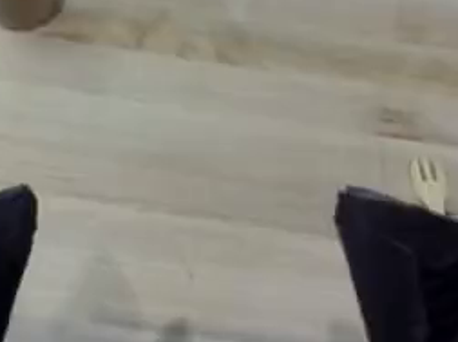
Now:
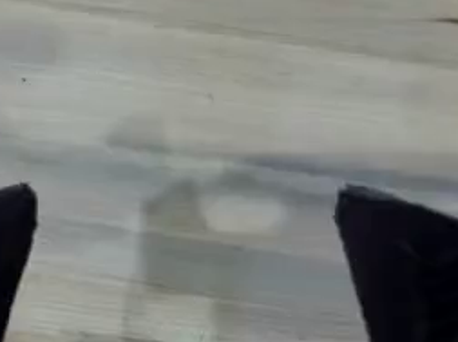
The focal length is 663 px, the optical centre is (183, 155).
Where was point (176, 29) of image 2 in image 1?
[159, 214]
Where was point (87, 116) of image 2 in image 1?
[73, 294]
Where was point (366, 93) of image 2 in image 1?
[336, 273]
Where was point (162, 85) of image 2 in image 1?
[145, 265]
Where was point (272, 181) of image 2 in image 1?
out of view
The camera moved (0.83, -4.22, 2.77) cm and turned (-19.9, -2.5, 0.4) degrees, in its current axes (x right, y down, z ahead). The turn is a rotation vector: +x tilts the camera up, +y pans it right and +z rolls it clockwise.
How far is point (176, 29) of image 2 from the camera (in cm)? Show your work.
Match in image 1: (159, 214)
Lens distortion: small
Without the rotation = (159, 214) rotated by (19.9, 2.5, -0.4) degrees = (188, -20)
Disparity in y = -20 - 29 = -49 px
Pixels from centre = -20 - 155 = -175 px
Depth = (focal length · move down - pixels from centre · move ahead) / disparity = (663 · (-4.22) - (-175) · 2.77) / (-49) = (-2797.86 - (-484.75)) / (-49) = -2313.11 / (-49) = 47.2 cm
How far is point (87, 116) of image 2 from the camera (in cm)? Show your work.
Match in image 1: (73, 294)
Lens distortion: small
Without the rotation = (73, 294) rotated by (19.9, 2.5, -0.4) degrees = (104, 62)
Disparity in y = 62 - 116 = -54 px
Pixels from centre = 62 - 155 = -93 px
Depth = (focal length · move down - pixels from centre · move ahead) / disparity = (663 · (-4.22) - (-93) · 2.77) / (-54) = (-2797.86 - (-257.61)) / (-54) = -2540.25 / (-54) = 47.0 cm
